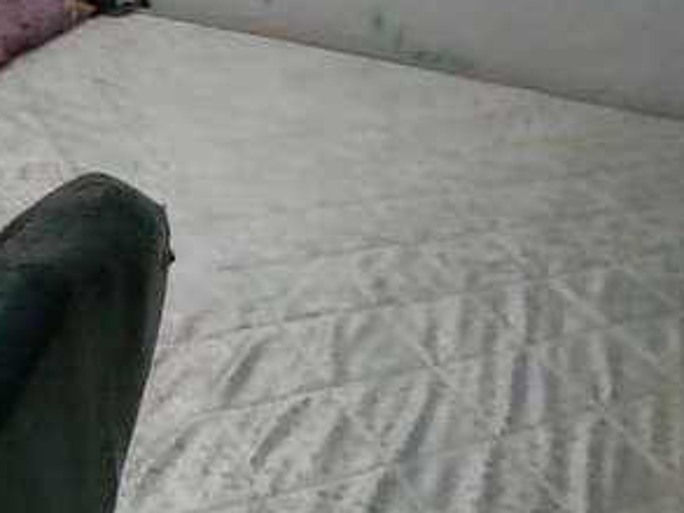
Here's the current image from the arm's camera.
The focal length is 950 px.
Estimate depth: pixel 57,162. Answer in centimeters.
It's 109.9 centimeters away.
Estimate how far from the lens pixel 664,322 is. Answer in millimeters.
913 millimeters from the camera.
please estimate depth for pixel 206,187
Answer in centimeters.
I'd estimate 107.6 centimeters.
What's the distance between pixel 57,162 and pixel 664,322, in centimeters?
Best guess: 68.4 centimeters.
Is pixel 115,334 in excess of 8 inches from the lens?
no
